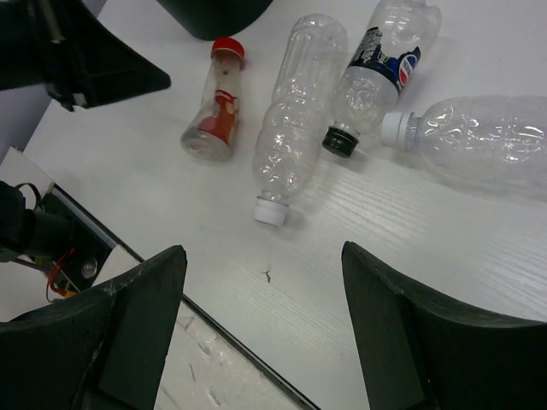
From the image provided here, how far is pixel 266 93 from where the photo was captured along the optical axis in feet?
1.335

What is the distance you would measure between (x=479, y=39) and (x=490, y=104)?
4.41 inches

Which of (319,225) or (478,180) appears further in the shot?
(319,225)

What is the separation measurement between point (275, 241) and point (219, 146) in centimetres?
12.2

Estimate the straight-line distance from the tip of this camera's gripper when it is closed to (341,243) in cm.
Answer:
18.7

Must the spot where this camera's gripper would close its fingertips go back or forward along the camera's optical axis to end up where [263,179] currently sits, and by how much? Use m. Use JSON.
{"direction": "forward", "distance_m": 0.175}

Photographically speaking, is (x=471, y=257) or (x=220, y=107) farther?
(x=220, y=107)

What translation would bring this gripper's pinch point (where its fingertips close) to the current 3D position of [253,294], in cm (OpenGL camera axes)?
(-1.7, -7.1, -20.1)

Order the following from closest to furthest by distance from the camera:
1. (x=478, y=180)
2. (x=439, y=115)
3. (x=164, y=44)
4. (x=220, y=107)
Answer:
(x=439, y=115) < (x=478, y=180) < (x=220, y=107) < (x=164, y=44)

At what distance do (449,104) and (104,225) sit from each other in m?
0.447

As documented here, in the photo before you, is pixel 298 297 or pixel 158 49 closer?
pixel 298 297

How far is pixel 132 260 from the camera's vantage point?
0.433m

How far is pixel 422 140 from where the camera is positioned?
0.884ft

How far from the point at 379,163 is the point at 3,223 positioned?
0.428m

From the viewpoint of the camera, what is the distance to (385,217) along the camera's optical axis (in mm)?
310

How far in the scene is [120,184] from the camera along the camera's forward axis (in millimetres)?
482

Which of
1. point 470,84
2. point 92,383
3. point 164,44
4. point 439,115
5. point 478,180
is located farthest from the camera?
point 164,44

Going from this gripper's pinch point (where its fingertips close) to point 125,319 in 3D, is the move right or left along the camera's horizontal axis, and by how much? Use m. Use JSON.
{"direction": "left", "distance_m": 0.035}

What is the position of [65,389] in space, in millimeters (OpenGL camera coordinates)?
(-42, -36, -67)

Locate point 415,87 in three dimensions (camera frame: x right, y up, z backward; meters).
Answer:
(0.137, 0.117, -0.327)

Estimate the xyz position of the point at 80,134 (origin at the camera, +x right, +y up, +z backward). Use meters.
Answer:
(-0.323, 0.122, -0.557)

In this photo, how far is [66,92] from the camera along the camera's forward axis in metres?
0.248

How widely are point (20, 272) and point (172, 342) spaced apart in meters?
0.346

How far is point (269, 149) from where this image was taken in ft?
1.057

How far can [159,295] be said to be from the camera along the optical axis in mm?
116

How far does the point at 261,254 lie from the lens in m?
0.357

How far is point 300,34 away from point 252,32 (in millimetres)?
142
